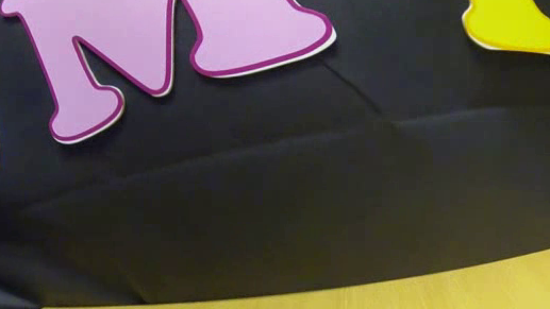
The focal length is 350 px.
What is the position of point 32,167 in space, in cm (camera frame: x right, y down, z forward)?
(-34.2, 0.2, 40.5)

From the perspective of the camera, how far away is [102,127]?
381mm

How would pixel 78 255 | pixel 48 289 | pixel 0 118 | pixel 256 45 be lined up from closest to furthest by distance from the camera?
1. pixel 256 45
2. pixel 0 118
3. pixel 78 255
4. pixel 48 289

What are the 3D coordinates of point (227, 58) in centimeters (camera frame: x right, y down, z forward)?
(-4.4, -11.7, 35.4)

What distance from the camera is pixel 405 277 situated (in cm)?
41.2

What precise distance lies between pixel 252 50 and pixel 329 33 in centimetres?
8.3

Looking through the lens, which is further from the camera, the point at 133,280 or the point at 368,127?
the point at 133,280

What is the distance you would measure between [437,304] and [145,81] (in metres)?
0.43

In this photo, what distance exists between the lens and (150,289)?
46.6 centimetres

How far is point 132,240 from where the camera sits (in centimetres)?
43.6

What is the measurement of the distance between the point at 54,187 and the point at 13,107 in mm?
151

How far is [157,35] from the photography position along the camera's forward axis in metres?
0.35

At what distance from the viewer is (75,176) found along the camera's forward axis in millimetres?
406

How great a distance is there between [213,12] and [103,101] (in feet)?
0.57

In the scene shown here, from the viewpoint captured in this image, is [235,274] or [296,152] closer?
[296,152]

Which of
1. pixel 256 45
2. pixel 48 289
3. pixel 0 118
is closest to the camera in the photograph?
pixel 256 45

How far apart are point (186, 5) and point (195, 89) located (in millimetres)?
113

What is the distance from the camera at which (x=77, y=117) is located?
377mm

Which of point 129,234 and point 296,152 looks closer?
point 296,152

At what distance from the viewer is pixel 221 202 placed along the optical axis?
404 mm

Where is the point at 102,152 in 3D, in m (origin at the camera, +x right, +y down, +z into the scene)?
(-0.212, -0.011, 0.392)

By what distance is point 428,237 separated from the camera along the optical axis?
39.1 centimetres

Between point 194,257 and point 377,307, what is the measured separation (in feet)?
0.84
